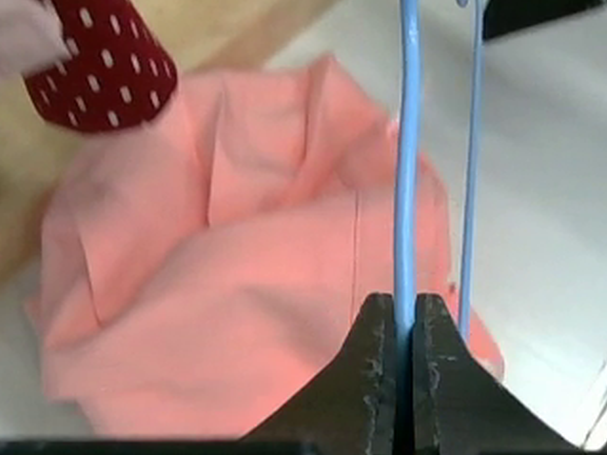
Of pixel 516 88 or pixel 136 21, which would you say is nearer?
pixel 136 21

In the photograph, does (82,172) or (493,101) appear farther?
(493,101)

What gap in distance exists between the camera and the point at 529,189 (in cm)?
50.3

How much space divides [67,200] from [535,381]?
29.3 cm

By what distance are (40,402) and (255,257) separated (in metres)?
0.198

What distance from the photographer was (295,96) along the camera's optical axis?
50.7cm

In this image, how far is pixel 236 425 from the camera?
15.03 inches

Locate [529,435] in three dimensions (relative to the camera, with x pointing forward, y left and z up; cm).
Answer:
(7.6, -2.4, -2.2)

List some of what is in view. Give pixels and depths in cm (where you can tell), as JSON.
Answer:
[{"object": "salmon-pink cloth skirt", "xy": [236, 250], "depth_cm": 35.9}, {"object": "thin light-blue hanger", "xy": [406, 139]}]

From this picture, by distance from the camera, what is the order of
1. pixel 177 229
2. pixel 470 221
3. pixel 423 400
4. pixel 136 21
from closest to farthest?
pixel 423 400
pixel 136 21
pixel 177 229
pixel 470 221

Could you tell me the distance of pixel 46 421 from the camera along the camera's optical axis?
46.7 cm

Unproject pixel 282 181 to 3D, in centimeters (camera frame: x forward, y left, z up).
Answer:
(45.2, 1.1, 2.8)

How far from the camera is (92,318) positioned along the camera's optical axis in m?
0.394

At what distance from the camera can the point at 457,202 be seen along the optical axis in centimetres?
50.1

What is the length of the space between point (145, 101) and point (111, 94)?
1.4 cm

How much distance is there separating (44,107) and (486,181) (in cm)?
30.3

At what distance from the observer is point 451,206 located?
50.0 centimetres

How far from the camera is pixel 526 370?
45.3cm
